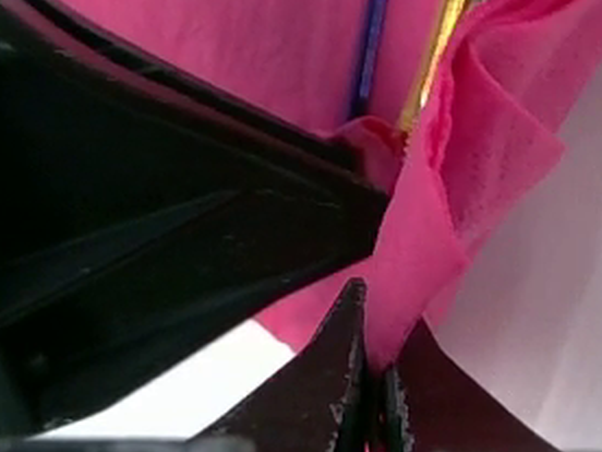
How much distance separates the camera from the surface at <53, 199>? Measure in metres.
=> Its depth is about 0.141 metres.
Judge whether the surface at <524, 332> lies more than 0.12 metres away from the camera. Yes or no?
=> yes
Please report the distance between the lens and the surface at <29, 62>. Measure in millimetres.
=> Maybe 129 millimetres.
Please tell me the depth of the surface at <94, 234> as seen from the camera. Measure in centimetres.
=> The camera is 14.7 centimetres from the surface at <94, 234>.
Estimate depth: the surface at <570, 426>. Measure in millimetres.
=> Estimated at 176 millimetres.
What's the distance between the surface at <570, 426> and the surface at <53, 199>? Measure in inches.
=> My estimate is 4.4 inches.
